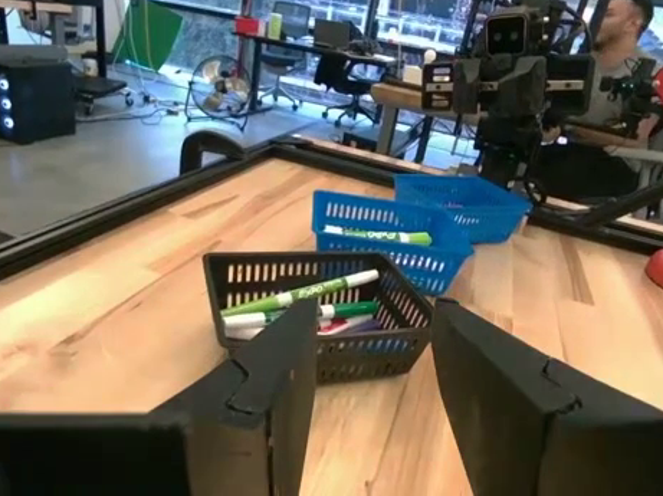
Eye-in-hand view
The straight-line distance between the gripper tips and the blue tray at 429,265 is 0.336 m.
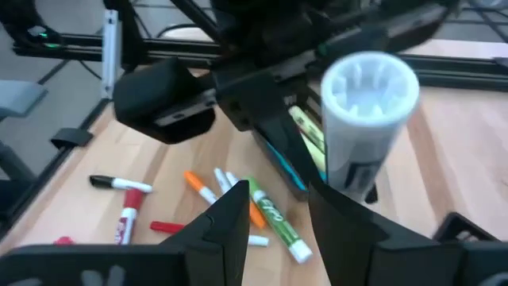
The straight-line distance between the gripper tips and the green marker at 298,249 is 0.183 m.
